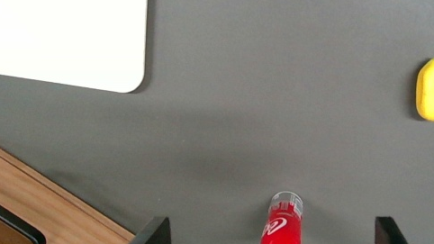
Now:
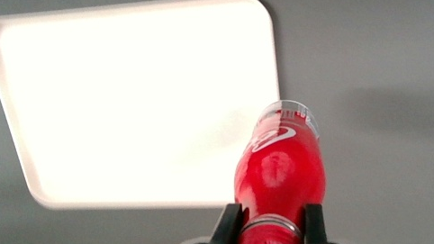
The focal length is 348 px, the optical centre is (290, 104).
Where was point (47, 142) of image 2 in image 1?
out of view
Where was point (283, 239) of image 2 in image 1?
moved
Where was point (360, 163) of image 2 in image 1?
[207, 75]
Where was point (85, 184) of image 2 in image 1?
out of view
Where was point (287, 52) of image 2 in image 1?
out of view
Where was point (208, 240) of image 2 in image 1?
on the gripper
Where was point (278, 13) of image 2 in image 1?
out of view
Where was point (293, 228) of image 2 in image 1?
moved
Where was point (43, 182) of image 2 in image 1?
out of view
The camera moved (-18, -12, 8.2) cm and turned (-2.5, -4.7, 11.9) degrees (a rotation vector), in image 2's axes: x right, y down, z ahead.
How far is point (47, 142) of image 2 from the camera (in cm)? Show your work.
In image 1: out of view, so can't triangulate
Depth by eye ~ 47.9 cm
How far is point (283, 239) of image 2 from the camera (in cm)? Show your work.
In image 1: it moved, so can't triangulate
Depth by eye ~ 12.3 cm
